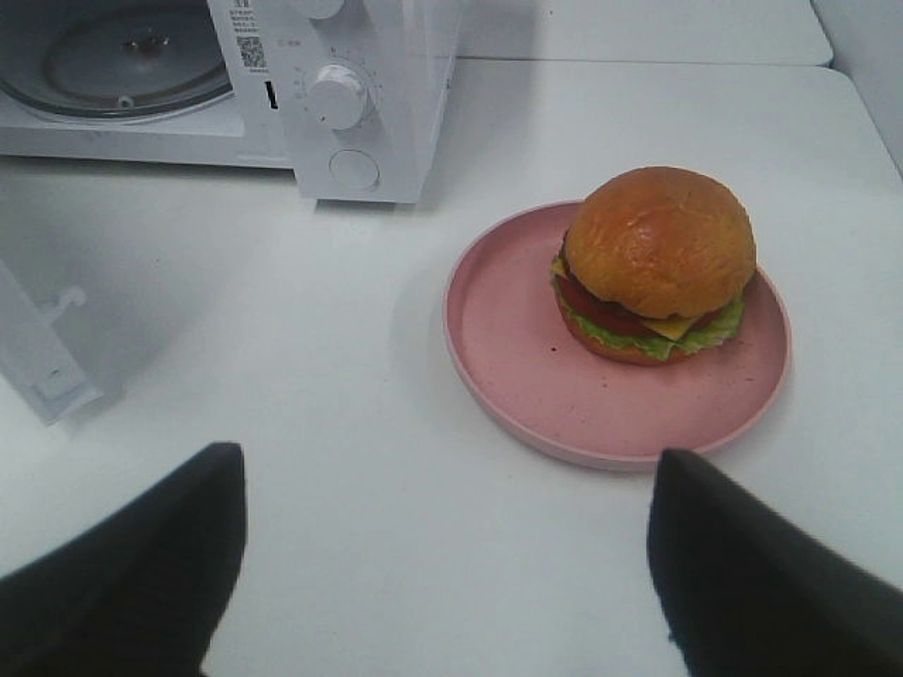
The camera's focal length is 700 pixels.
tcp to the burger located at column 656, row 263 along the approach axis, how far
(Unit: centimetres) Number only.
25.9
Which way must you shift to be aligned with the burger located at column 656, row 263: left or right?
right
